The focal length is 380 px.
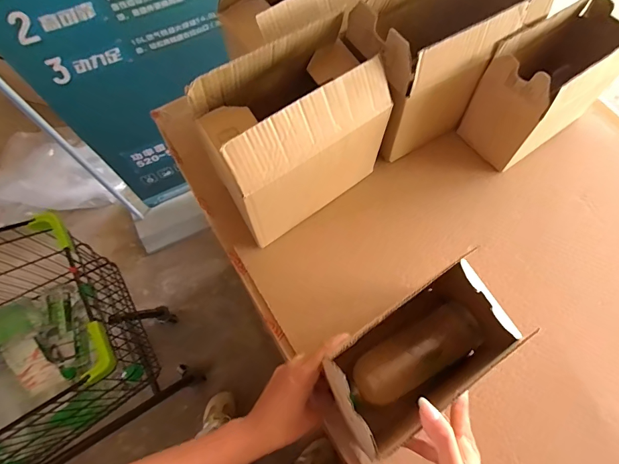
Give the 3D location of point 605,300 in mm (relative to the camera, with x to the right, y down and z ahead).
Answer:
(430, 99, 530)

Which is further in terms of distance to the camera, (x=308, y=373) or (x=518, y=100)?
(x=518, y=100)

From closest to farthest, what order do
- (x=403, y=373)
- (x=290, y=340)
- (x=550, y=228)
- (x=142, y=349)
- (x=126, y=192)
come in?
(x=403, y=373)
(x=290, y=340)
(x=550, y=228)
(x=142, y=349)
(x=126, y=192)

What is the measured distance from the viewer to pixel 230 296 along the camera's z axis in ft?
4.413

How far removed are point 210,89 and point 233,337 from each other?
40.29 inches

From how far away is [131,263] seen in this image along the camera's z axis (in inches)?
53.71

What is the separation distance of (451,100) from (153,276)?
1160 millimetres

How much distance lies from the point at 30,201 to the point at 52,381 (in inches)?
37.17

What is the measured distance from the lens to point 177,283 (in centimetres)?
135.8

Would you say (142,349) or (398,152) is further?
(142,349)

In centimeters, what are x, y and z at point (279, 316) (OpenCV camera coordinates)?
(-4.2, 11.8, 53.2)

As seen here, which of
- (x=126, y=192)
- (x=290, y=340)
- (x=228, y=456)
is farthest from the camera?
(x=126, y=192)

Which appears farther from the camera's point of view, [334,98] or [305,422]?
[334,98]

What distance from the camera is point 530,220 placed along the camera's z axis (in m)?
0.574

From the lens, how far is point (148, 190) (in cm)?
129.4

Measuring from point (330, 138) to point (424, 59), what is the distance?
14.0 centimetres

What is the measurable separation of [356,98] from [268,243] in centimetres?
24.0

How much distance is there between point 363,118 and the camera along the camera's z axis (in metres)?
0.465

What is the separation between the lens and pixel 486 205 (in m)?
0.590

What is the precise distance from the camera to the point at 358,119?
0.463m

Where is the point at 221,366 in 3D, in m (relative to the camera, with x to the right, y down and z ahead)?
(-0.293, 0.449, 1.271)

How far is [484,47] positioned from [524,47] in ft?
0.308

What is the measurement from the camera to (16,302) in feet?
2.757
